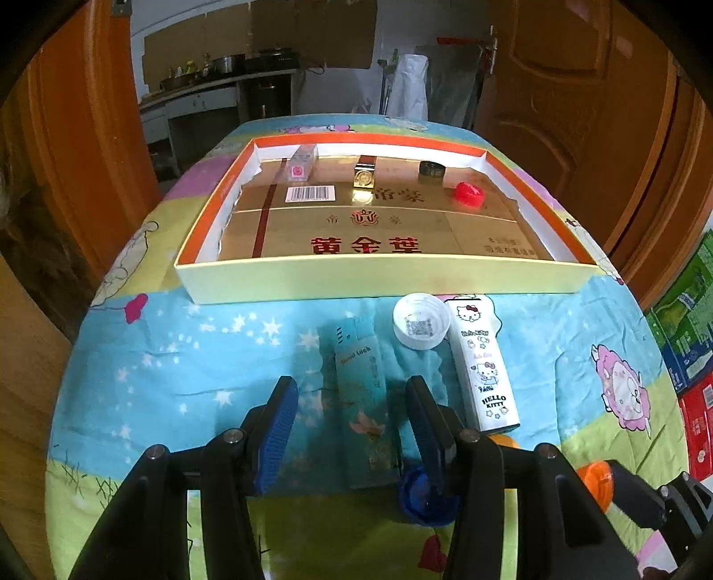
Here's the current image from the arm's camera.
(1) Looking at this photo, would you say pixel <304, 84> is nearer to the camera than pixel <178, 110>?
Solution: nope
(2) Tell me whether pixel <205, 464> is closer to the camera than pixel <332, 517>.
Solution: yep
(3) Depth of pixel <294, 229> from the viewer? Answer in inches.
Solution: 7.6
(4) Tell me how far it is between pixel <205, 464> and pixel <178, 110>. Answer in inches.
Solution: 75.5
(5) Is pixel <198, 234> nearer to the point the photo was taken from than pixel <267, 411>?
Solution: nope
